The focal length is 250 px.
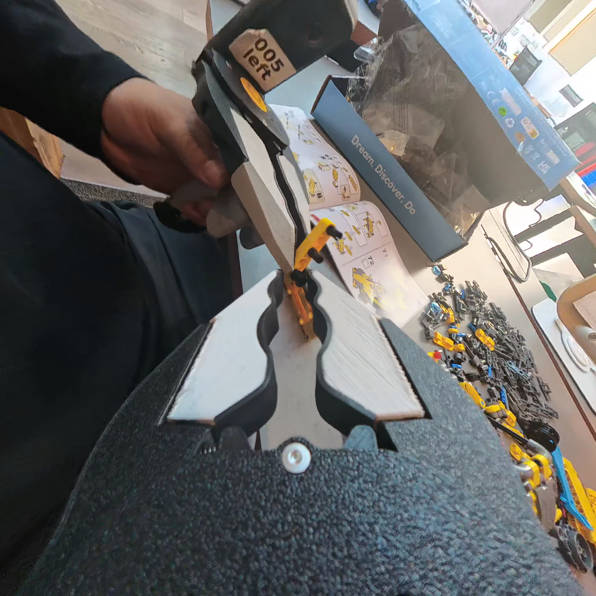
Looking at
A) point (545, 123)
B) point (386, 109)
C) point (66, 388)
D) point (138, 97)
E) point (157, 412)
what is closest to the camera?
point (157, 412)

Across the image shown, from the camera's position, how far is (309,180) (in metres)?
0.31

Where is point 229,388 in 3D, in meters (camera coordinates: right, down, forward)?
(-0.019, 0.025, 0.070)

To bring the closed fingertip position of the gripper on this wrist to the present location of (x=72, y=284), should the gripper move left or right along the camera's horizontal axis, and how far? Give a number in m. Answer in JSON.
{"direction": "left", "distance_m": 0.136}

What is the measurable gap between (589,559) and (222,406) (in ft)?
1.55

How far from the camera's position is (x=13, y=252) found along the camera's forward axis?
0.12 m

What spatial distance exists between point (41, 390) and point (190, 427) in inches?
4.83

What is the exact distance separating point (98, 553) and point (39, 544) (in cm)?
20.4

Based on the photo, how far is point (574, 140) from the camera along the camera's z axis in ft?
6.62

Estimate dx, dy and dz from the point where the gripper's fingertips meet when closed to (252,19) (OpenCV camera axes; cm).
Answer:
(-2.8, -16.1, 0.4)

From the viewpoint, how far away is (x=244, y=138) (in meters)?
0.14

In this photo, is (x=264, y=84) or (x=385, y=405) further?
(x=264, y=84)

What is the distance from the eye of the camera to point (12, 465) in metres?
0.12

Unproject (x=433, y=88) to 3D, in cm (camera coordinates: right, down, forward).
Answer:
(19.2, -29.6, 35.4)

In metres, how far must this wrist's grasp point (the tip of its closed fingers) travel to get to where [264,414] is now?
0.09

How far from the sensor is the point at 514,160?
29.9cm

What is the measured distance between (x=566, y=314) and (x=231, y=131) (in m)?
0.58

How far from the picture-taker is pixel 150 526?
4.2 centimetres

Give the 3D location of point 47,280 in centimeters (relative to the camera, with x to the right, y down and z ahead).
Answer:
(-13.7, -0.9, 13.7)

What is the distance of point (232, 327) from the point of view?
9.3 centimetres

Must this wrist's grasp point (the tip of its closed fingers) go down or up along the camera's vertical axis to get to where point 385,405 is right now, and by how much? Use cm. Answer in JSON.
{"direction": "down", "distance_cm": 4.3}

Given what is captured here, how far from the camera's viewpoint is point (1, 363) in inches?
4.37

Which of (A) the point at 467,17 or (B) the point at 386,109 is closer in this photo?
(A) the point at 467,17

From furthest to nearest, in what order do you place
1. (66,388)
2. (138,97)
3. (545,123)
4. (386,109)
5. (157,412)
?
(386,109) → (545,123) → (138,97) → (66,388) → (157,412)

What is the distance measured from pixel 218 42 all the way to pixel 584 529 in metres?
0.61

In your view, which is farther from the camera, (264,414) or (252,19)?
(252,19)

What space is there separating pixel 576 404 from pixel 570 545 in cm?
27.3
